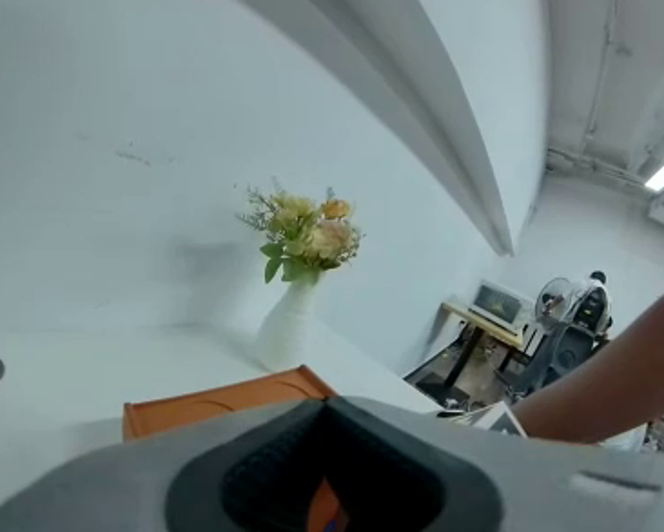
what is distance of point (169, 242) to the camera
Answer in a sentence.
The camera is separated from point (169, 242) by 41.6 cm.

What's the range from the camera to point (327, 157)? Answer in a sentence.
Point (327, 157) is at a depth of 59.6 cm.

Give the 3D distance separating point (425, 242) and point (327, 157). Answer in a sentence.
Point (425, 242) and point (327, 157) are 77.1 cm apart.

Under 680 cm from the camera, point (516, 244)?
yes

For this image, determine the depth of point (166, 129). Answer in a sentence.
Point (166, 129) has a depth from the camera of 34.2 cm.

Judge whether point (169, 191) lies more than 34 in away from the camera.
no

